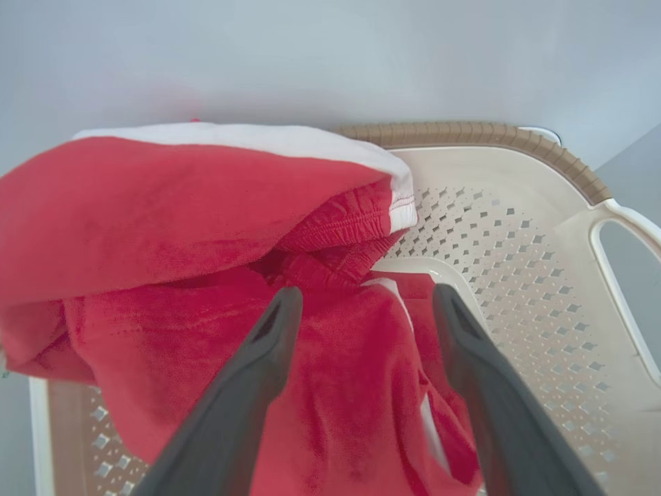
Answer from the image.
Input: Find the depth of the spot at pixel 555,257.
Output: 170 millimetres
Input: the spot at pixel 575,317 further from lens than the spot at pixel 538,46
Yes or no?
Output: yes
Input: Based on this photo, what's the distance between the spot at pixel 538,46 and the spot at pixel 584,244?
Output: 98 millimetres
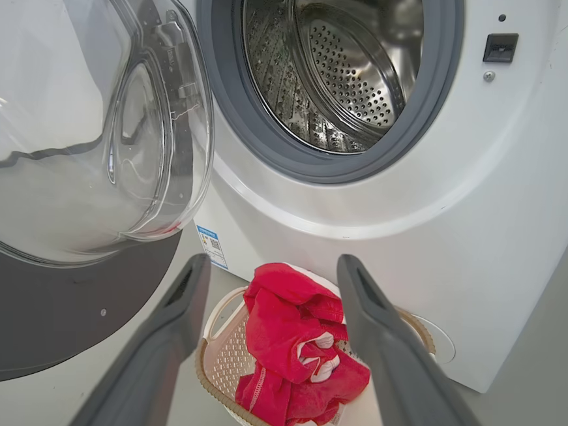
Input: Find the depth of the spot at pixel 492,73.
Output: 275 millimetres
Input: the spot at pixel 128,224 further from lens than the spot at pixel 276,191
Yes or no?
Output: no
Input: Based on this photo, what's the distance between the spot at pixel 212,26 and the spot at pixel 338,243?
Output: 341 millimetres
